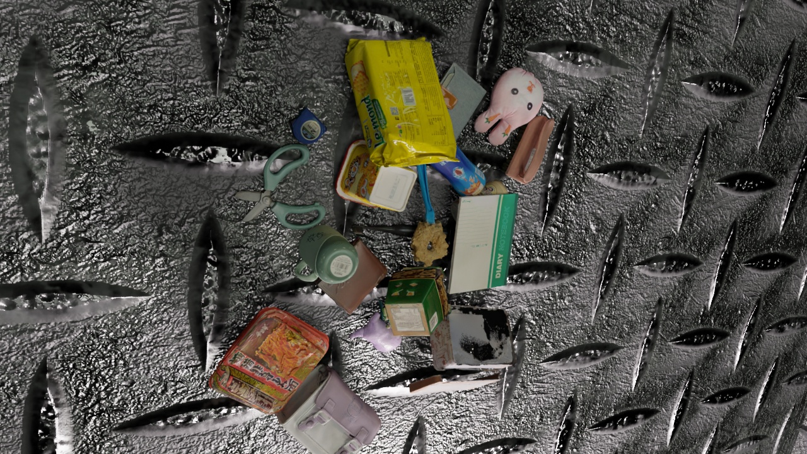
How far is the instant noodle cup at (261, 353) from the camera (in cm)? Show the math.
Edges: (300, 319), (240, 402)
Physical size ≈ 19.2 cm
Apparent size = √((300 - 240)² + (402 - 319)²) = 102 px
Focal length ≈ 580 px
Distance = focal length × physical size / apparent size = 580 × 19.2 / 102 = 109.2 cm
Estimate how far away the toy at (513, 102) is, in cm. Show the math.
Edges: (531, 72), (490, 143)
Physical size ≈ 16.6 cm
Apparent size = √((531 - 490)² + (143 - 72)²) = 82 px
Distance = focal length × physical size / apparent size = 580 × 16.6 / 82 = 117.4 cm
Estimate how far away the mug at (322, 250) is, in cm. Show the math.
Edges: (298, 254), (357, 254)
Physical size ≈ 10.7 cm
Apparent size = 357 - 298 = 59 px
Distance = focal length × physical size / apparent size = 580 × 10.7 / 59 = 105.2 cm
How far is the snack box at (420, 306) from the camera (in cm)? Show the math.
Edges: (416, 267), (416, 336)
Physical size ≈ 13.7 cm
Apparent size = 336 - 267 = 69 px
Distance = focal length × physical size / apparent size = 580 × 13.7 / 69 = 115.2 cm
